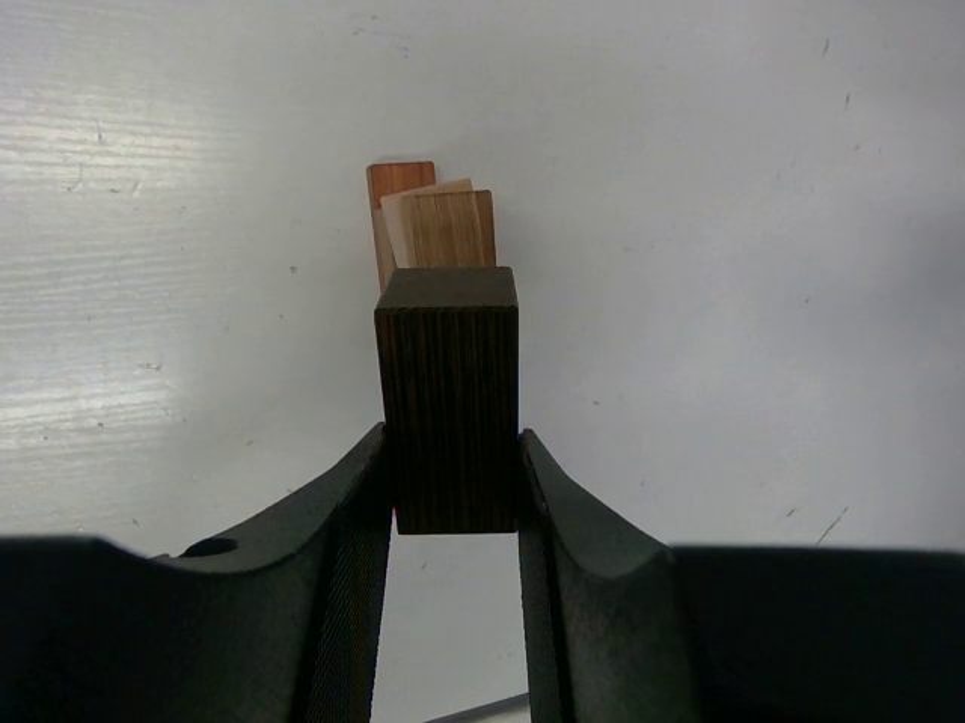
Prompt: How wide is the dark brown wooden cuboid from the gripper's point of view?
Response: 1 inch or so.

